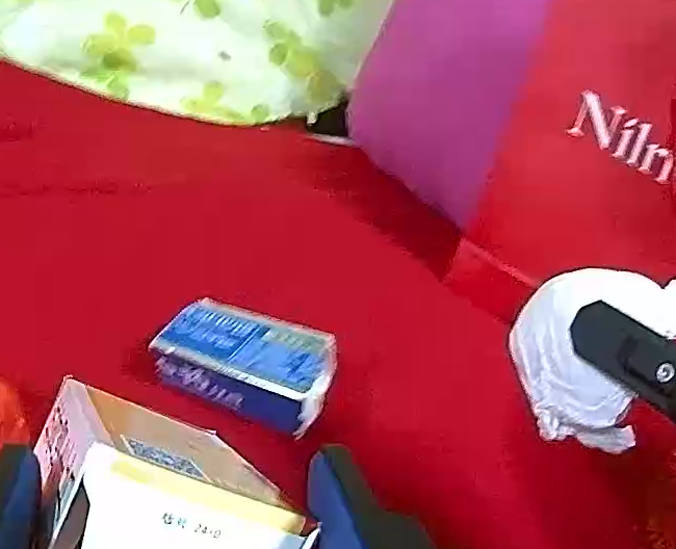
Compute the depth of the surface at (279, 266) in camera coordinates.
around 49.3 cm
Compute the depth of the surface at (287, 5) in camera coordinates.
around 91.3 cm
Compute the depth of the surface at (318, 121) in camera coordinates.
around 92.5 cm
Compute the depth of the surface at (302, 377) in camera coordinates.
around 31.7 cm
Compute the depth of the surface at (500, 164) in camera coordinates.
around 47.9 cm
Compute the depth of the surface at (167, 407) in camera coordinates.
around 33.8 cm
